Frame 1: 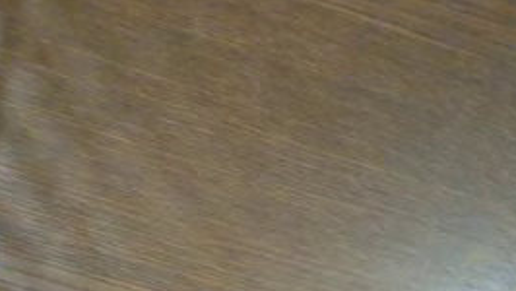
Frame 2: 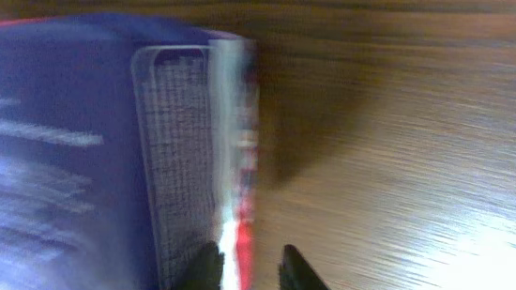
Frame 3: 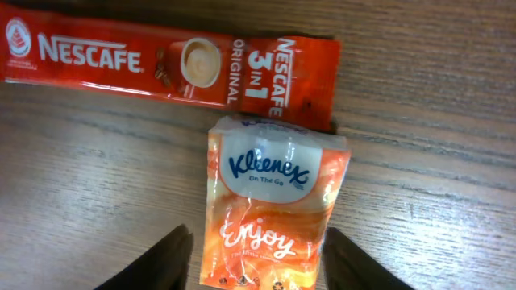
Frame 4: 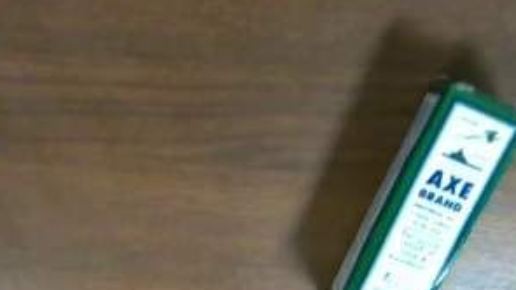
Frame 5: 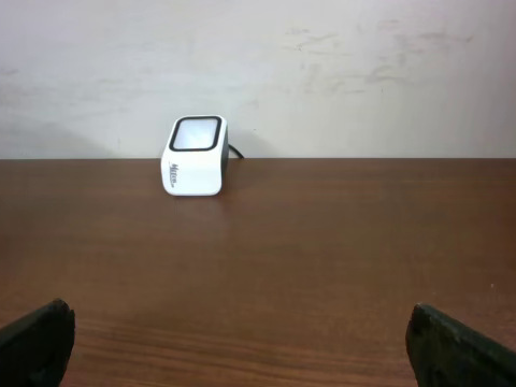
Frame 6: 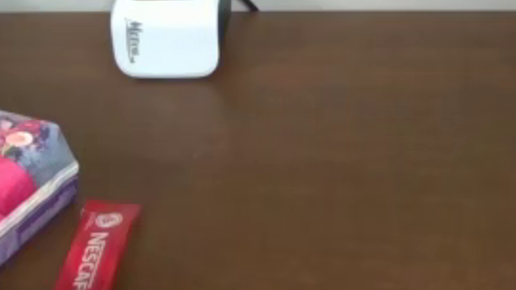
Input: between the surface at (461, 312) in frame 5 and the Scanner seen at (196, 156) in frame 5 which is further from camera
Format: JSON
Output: {"value": "Scanner seen at (196, 156) in frame 5"}
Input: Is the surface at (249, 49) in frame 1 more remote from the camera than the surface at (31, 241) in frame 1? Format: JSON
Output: {"value": false}
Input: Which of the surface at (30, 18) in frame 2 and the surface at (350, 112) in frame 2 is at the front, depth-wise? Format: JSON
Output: {"value": "surface at (350, 112) in frame 2"}
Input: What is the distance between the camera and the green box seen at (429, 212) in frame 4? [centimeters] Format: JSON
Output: {"value_cm": 19.3}
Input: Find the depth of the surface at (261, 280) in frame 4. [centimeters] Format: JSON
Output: {"value_cm": 22.3}
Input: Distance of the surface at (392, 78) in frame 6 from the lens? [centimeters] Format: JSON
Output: {"value_cm": 49.6}
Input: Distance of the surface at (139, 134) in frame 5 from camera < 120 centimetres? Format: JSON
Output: {"value": true}
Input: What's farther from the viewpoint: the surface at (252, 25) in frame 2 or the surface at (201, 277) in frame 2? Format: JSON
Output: {"value": "surface at (252, 25) in frame 2"}
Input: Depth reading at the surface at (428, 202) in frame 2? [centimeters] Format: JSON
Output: {"value_cm": 9.3}
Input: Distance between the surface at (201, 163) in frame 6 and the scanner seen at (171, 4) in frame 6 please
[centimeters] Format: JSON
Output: {"value_cm": 15.0}
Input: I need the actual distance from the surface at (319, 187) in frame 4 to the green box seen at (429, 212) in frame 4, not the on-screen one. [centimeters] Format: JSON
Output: {"value_cm": 4.3}
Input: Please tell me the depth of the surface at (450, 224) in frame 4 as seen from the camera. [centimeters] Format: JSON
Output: {"value_cm": 19.4}
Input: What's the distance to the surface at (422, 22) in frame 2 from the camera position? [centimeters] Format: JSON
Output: {"value_cm": 8.0}
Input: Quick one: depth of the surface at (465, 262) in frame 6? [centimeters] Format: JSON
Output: {"value_cm": 33.3}
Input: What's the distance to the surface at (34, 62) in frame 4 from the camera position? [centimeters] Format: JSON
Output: {"value_cm": 20.1}
